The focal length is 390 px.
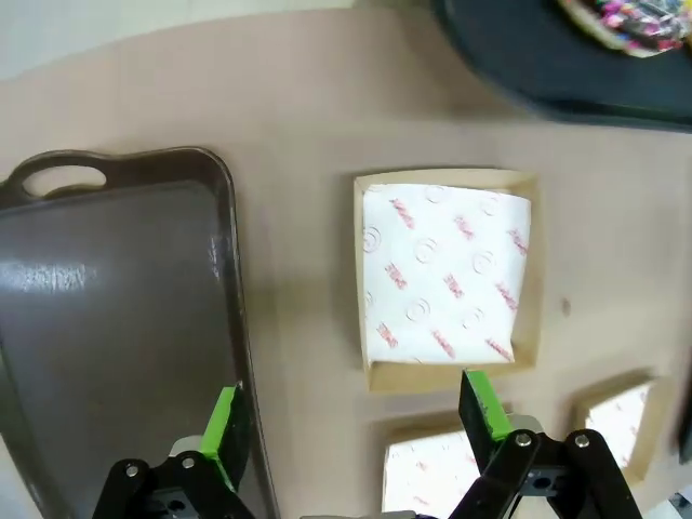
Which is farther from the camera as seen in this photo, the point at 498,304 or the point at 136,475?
the point at 498,304

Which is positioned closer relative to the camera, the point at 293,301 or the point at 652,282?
the point at 293,301

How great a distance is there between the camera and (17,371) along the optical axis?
0.862 ft

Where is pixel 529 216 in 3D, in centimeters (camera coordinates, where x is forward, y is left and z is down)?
(27.4, -13.9, -3.7)

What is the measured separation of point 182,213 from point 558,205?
28.2 centimetres

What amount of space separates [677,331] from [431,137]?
1.107 ft

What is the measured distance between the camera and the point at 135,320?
264mm

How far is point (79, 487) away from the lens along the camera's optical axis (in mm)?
286

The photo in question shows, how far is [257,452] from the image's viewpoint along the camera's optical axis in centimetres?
28.6

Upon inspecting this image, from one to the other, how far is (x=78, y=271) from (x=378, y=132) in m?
0.250

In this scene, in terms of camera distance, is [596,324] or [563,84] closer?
[563,84]

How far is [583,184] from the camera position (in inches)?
10.79

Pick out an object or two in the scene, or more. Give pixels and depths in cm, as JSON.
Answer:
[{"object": "empty box", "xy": [450, 277], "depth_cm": 27.7}, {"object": "brown tray", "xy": [108, 324], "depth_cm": 26.3}]

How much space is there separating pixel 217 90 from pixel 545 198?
256 mm

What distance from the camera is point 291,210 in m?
0.262

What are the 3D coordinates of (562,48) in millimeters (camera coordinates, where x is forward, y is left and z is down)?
(253, -179, -179)

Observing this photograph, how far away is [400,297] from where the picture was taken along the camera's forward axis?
0.907 ft

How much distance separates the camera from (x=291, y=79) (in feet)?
0.817
